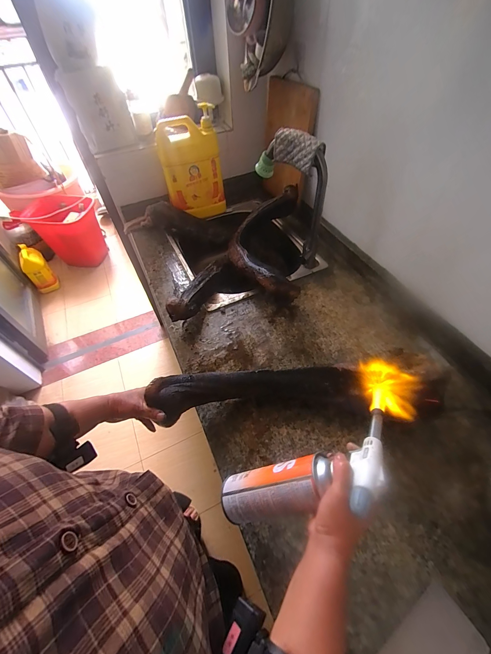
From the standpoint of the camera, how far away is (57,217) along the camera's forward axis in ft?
5.603

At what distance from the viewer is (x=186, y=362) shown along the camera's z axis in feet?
2.151

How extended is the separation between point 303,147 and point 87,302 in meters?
1.691

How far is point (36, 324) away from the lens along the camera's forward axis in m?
1.655

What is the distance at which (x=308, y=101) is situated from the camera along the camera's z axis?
0.762m

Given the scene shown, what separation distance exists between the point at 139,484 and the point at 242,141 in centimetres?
110.2

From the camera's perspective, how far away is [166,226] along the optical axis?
948mm

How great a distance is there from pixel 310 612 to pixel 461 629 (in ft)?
0.977

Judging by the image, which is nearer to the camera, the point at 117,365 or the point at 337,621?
the point at 337,621

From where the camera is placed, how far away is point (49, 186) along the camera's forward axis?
1771 millimetres

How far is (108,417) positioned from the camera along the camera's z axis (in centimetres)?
47.6

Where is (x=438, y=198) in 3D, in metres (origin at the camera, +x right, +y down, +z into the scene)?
(0.492, -0.329, 0.710)

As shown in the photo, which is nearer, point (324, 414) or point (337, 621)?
point (337, 621)

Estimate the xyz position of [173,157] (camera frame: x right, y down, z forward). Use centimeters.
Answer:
(-22.1, -51.9, 84.9)

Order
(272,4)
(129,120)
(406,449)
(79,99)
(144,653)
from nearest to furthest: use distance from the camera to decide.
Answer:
(144,653) → (406,449) → (272,4) → (79,99) → (129,120)

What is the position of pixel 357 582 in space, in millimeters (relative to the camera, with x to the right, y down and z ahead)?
(169, 386, 420)

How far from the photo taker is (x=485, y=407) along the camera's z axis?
57.2 cm

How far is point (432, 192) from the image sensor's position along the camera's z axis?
0.714 meters

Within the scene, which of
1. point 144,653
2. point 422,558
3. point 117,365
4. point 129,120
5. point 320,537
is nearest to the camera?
point 144,653

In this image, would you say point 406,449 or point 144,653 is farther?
point 406,449

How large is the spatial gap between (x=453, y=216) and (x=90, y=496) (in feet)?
3.002

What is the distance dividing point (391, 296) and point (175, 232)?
2.350ft

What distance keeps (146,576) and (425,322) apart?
2.367ft
